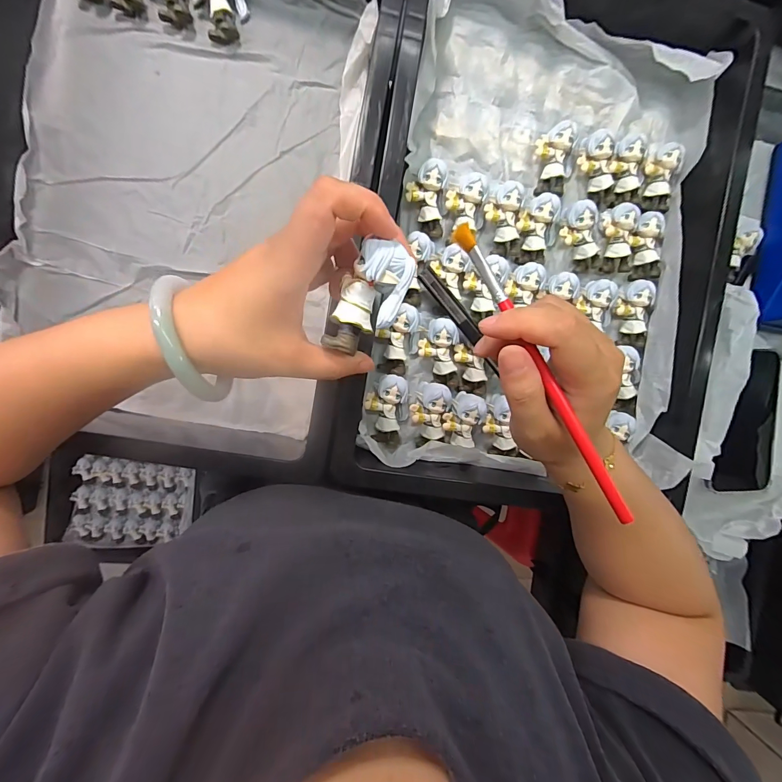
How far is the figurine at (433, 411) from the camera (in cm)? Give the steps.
Edge pixels: (430, 382), (429, 441)
Actual size ≈ 5.4 cm
Apparent size = sqrt((430 - 429)^2 + (441 - 382)^2) = 59 px
Focal length ≈ 380 px
Distance = focal length * actual size / apparent size = 380 * 5.4 / 59 = 34.8 cm
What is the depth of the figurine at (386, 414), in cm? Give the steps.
Edge pixels: (396, 374), (377, 441)
Actual size ≈ 6.3 cm
Apparent size = sqrt((396 - 377)^2 + (441 - 374)^2) = 70 px
Distance = focal length * actual size / apparent size = 380 * 6.3 / 70 = 34.2 cm
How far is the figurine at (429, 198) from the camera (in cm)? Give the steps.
Edge pixels: (435, 157), (429, 235)
Actual size ≈ 7.0 cm
Apparent size = sqrt((435 - 429)^2 + (235 - 157)^2) = 78 px
Distance = focal length * actual size / apparent size = 380 * 7.0 / 78 = 34.1 cm
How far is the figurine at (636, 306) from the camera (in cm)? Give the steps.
Edge pixels: (641, 279), (626, 339)
Actual size ≈ 6.1 cm
Apparent size = sqrt((641 - 626)^2 + (339 - 279)^2) = 62 px
Distance = focal length * actual size / apparent size = 380 * 6.1 / 62 = 37.4 cm
